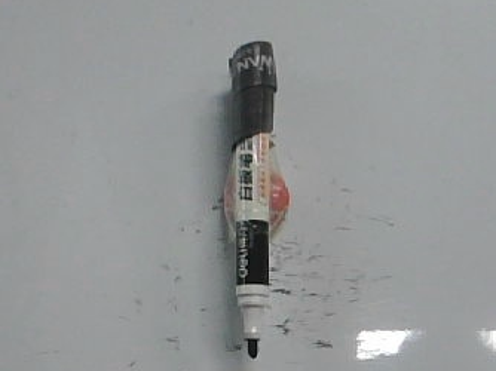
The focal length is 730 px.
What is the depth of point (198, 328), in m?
0.333
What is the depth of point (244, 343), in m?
0.332
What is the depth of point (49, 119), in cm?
34.8
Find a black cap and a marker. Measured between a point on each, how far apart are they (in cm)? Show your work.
Black cap: at (251, 66), depth ≈ 31.6 cm
Marker: at (254, 193), depth ≈ 31.3 cm
Gap in the image plane ≈ 5.6 cm
Depth gap = 31.6 - 31.3 = 0.3 cm
Total distance = sqrt(gap in the image plane^2 + depth gap^2) = sqrt(5.6^2 + 0.3^2) = 5.6 cm
